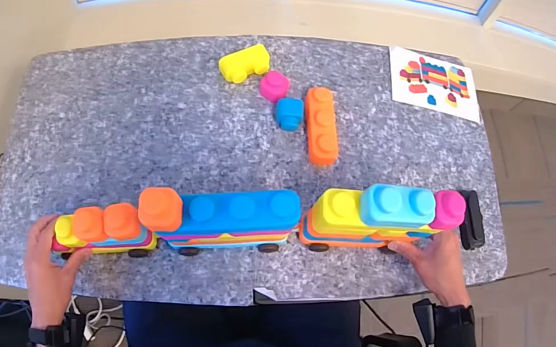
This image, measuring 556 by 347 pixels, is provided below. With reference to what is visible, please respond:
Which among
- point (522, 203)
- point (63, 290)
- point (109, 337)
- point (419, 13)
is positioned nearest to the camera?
point (63, 290)

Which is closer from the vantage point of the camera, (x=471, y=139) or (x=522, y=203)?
(x=471, y=139)

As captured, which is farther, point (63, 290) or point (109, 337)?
point (109, 337)

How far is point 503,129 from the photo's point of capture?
154.6cm

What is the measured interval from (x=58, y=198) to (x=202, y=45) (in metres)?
0.399

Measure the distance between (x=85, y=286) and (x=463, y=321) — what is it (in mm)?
590

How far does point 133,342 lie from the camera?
556 millimetres

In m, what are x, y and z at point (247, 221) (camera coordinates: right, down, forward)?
(-0.034, 0.053, 0.388)

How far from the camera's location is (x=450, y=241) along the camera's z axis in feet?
1.517

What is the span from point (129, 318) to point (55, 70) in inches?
21.06

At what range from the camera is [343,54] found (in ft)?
2.230

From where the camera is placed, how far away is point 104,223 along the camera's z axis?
40.8 cm

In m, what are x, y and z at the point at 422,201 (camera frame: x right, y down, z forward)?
(0.169, 0.031, 0.383)

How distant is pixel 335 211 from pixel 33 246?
1.378 ft

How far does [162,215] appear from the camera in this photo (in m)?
0.361

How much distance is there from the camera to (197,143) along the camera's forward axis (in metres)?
0.587

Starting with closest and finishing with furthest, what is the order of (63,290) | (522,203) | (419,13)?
(63,290), (419,13), (522,203)

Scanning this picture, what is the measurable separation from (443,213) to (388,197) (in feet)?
0.264

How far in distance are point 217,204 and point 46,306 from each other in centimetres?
28.7

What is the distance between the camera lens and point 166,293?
503 millimetres

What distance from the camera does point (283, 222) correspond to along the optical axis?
39.5 cm

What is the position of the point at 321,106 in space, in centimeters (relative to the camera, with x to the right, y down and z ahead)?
(7.6, -11.3, 59.2)

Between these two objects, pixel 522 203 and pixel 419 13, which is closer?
pixel 419 13
